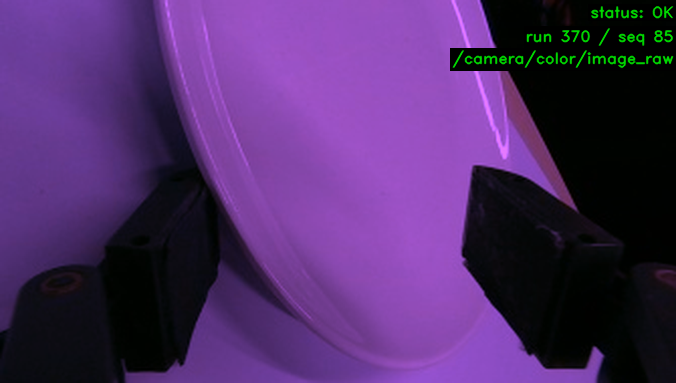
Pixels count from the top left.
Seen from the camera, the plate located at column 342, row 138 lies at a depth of 15 cm.
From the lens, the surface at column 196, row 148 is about 8 cm away.
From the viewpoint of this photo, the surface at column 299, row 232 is 13 cm away.
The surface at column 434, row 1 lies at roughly 21 cm from the camera.
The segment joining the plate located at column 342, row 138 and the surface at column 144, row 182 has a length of 7 cm.
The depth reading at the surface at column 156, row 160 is 10 cm.
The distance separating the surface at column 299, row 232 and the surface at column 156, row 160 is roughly 5 cm.
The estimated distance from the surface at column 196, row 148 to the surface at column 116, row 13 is 4 cm.
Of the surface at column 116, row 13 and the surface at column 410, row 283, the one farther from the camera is the surface at column 410, row 283.
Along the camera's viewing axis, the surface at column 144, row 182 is 9 cm out.
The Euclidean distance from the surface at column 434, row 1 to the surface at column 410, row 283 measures 13 cm.
